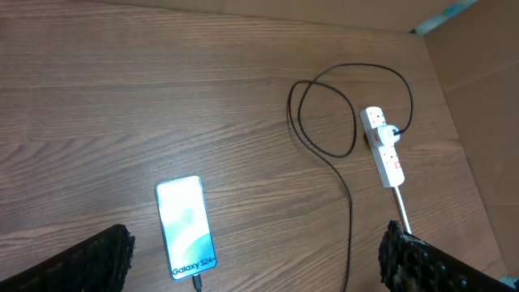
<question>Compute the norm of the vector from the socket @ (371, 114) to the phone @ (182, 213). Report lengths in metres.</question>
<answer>0.510 metres</answer>
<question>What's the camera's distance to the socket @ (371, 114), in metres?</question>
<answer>0.670 metres</answer>
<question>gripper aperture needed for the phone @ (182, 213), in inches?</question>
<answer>2.9 inches</answer>
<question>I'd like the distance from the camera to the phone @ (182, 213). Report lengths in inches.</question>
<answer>17.5 inches</answer>
